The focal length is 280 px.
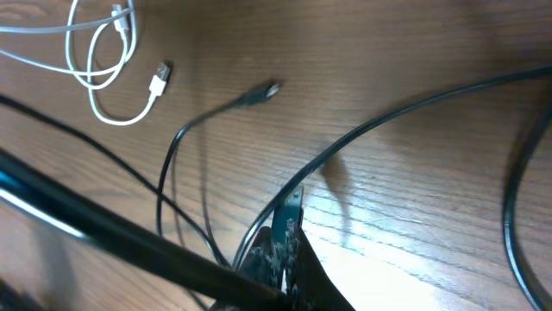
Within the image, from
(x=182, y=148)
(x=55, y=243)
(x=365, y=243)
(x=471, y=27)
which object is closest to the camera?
(x=471, y=27)

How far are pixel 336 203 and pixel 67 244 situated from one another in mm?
328

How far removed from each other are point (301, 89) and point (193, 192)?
0.120 m

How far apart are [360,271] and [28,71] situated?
0.439 metres

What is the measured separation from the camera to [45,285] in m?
0.358

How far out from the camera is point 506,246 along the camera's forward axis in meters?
0.134

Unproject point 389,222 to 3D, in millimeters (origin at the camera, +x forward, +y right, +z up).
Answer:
(159, 66, -39)

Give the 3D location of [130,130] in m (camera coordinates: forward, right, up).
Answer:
(0.261, -0.134, 0.022)

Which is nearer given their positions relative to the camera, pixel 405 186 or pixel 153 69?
pixel 405 186

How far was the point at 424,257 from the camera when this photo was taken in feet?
0.498

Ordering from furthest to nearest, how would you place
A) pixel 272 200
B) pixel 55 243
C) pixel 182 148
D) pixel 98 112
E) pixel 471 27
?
pixel 55 243 > pixel 98 112 > pixel 182 148 > pixel 272 200 > pixel 471 27

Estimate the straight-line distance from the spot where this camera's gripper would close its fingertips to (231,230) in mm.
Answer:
123

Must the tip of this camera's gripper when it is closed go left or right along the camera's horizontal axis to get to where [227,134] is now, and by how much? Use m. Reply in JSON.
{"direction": "left", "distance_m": 0.034}

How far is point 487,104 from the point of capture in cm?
13.6

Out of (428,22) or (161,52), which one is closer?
(428,22)

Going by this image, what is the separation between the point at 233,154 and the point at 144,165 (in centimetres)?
10.0

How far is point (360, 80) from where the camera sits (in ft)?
0.534

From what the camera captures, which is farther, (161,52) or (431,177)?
(161,52)

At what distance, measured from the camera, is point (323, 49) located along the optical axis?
0.564 feet

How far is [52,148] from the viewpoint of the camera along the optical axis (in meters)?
0.330

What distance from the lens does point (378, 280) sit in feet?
0.537

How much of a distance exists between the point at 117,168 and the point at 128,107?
0.199 feet

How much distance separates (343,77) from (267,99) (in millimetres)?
53

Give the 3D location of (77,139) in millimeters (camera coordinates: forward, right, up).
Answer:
(303, -215, 16)

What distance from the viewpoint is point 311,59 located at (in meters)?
0.176

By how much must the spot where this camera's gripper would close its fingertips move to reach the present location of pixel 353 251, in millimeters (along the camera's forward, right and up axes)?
(75, 49, -24)

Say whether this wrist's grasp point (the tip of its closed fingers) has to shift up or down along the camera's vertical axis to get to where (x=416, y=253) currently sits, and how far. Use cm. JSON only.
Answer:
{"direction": "down", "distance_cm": 2.0}
